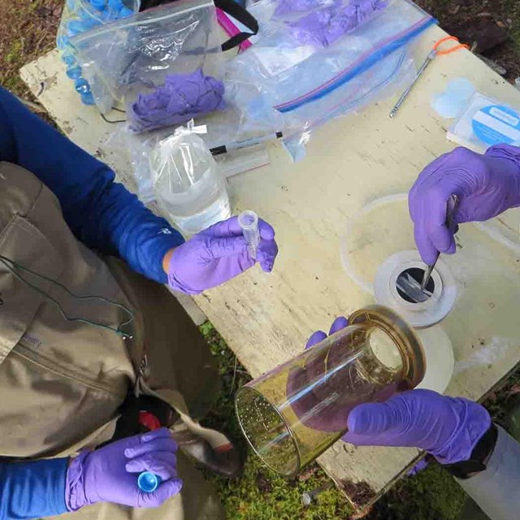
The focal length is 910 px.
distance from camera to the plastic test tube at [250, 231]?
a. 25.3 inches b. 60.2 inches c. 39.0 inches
c
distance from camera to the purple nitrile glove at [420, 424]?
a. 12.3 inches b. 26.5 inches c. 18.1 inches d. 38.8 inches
d
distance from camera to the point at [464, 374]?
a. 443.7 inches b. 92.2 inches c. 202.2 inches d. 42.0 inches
d
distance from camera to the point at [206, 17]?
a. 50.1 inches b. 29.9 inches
a
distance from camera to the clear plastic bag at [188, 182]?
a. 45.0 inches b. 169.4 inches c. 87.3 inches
a
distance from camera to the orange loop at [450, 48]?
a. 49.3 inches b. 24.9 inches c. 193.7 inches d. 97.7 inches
a
